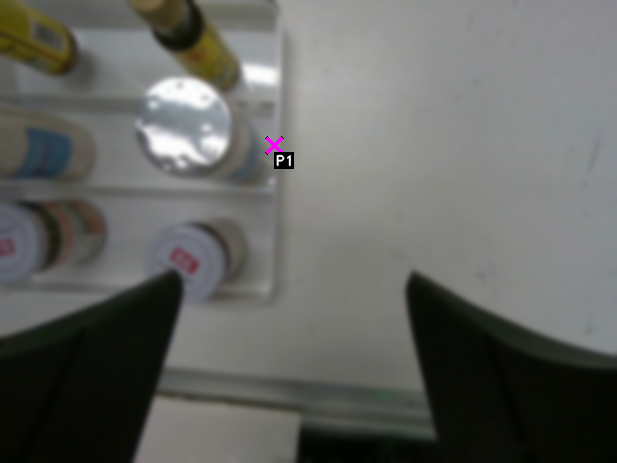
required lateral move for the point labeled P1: Left.
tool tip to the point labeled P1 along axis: 8 inches.
